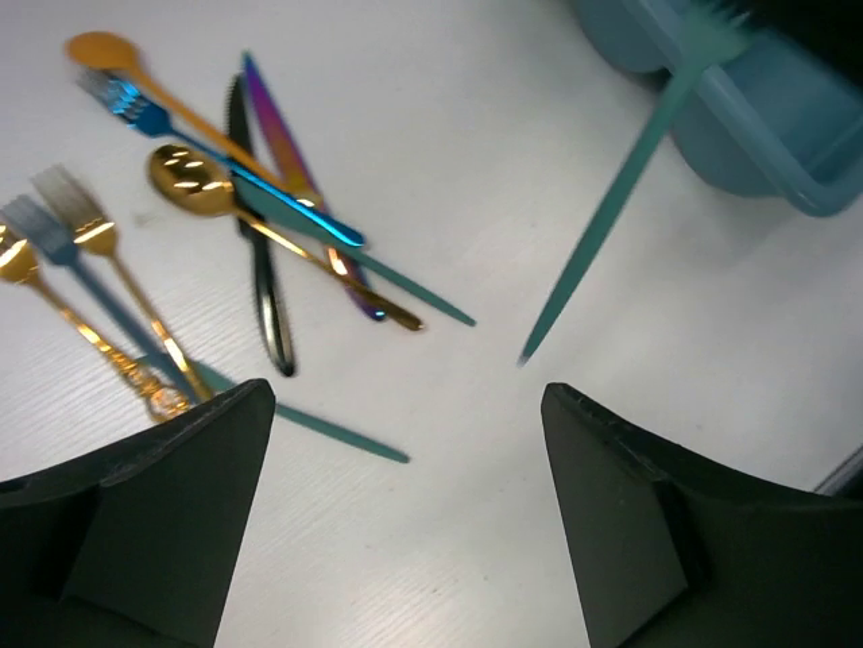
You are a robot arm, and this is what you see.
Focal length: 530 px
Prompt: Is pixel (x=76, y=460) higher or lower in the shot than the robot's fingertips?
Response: lower

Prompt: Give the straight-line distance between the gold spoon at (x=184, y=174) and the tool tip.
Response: roughly 269 millimeters

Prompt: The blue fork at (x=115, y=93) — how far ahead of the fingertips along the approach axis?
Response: roughly 263 millimeters

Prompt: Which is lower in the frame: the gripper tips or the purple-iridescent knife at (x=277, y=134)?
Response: the gripper tips

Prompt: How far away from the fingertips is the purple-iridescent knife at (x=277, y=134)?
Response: roughly 285 millimeters

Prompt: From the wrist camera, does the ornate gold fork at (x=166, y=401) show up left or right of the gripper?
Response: left

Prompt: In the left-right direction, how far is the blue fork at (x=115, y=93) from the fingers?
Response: left 205 millimeters

